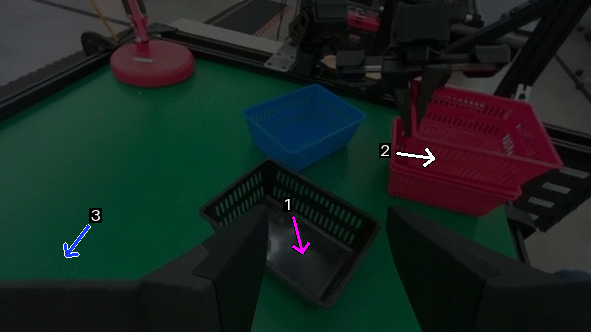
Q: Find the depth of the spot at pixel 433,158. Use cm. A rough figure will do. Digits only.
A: 35
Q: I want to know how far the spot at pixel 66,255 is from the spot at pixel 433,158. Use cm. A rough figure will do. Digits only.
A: 41
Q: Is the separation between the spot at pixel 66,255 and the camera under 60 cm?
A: Yes
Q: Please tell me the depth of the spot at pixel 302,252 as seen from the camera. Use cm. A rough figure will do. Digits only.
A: 34
